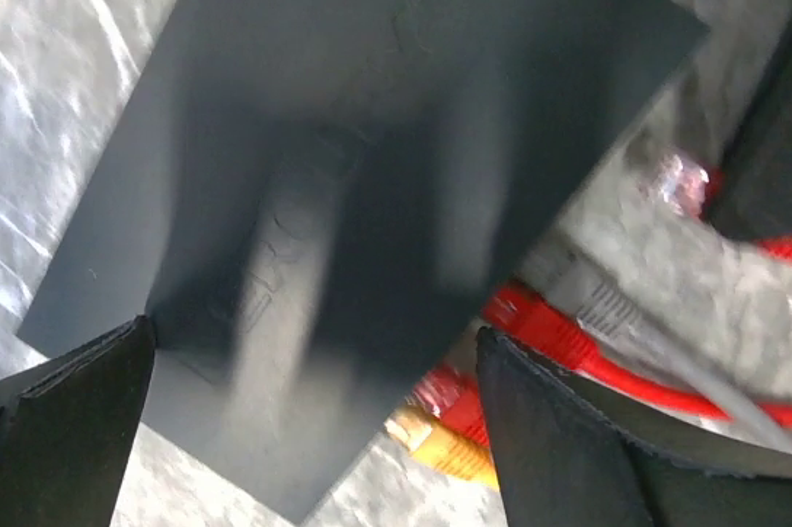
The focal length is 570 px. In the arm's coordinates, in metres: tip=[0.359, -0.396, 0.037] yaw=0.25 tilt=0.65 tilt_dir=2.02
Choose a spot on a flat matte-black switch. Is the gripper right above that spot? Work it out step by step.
Flat matte-black switch: pixel (367, 134)
Where the gripper would land: (313, 336)
Gap right in the image ~ 0.013 m
Gap up in the image ~ 0.051 m
Image right, in the arm's axes = (cos(yaw), sin(yaw)) = (cos(0.25), sin(0.25)) = (0.969, 0.247)
Image up, in the arm's axes = (-sin(yaw), cos(yaw)) = (-0.247, 0.969)
Move = gap right * image right + gap up * image up = 0.013 * (0.969, 0.247) + 0.051 * (-0.247, 0.969) = (0.000, 0.053) m
Goal = tip + move = (0.359, -0.396) + (0.000, 0.053) = (0.359, -0.343) m
Length of the move = sqrt(0.000**2 + 0.053**2) = 0.053 m
Lined up (within 0.02 m)? 0.053 >= 0.02, so no
